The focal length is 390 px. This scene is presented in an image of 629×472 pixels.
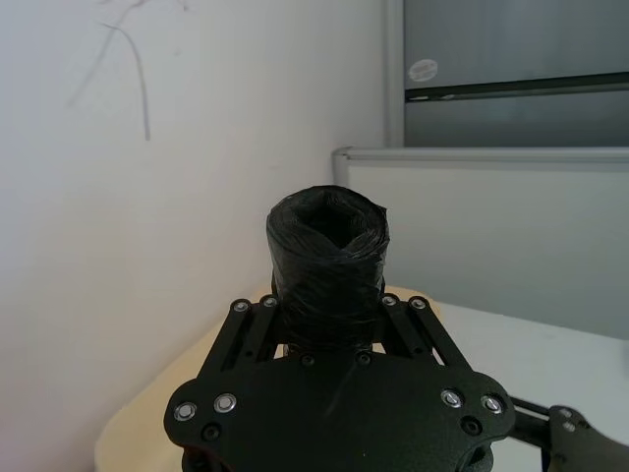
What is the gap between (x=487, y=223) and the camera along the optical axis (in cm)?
69.8

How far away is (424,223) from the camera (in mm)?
755

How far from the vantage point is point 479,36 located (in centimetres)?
93.4

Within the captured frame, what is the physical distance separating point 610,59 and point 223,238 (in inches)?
36.06

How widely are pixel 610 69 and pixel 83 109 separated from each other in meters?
1.025

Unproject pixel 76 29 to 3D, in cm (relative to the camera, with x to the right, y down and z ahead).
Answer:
(-20.7, -18.2, 33.2)

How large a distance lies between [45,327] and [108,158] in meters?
0.166

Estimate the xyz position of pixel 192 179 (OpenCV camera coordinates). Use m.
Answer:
(-0.150, -0.074, 0.472)

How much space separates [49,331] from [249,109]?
1.198 ft

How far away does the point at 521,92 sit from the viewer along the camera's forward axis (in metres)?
0.933

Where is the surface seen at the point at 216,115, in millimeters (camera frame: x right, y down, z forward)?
(-126, -160, 494)

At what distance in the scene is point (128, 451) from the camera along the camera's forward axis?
33.4 centimetres

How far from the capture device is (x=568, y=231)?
0.641m

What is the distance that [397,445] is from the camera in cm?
8.8

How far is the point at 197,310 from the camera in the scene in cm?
50.8

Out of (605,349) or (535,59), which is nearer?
(605,349)

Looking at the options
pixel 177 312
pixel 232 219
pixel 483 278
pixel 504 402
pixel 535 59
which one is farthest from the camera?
pixel 535 59

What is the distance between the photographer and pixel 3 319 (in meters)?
0.314

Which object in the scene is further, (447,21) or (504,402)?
(447,21)

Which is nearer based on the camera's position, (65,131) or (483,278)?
(65,131)

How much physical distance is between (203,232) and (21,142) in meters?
0.226

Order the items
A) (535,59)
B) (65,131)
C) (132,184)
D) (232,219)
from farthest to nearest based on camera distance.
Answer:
(535,59) > (232,219) > (132,184) > (65,131)

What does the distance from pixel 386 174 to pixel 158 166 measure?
45.5 cm
